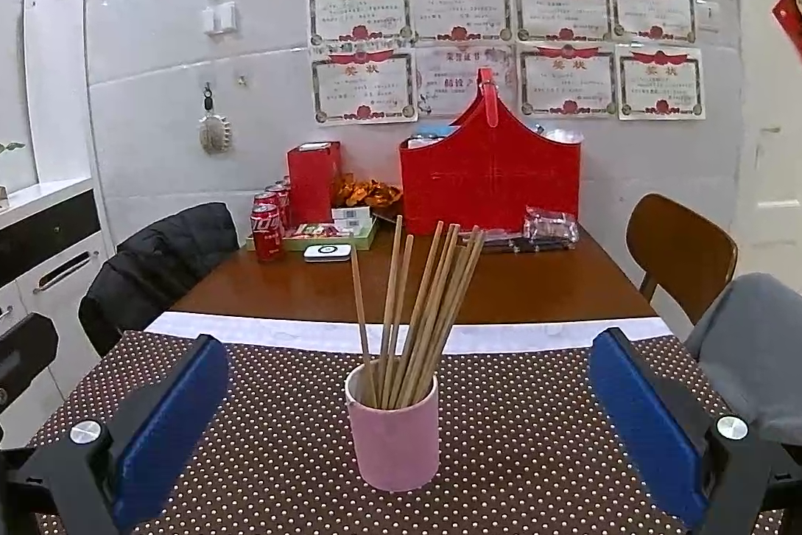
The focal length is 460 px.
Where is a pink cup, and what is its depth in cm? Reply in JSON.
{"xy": [397, 446], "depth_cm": 35.0}
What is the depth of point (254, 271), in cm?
88.8
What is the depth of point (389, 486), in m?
0.367
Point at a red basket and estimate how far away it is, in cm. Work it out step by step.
Pixel: (490, 169)
Edge pixels: (400, 153), (579, 147)
Apparent span = √((579 - 400)² + (153 - 147)²) = 179 px
Physical span ≈ 40.7 cm
Depth = focal length × physical span / apparent span = 460 × 40.7 / 179 = 104.6 cm
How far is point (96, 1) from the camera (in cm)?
113.9
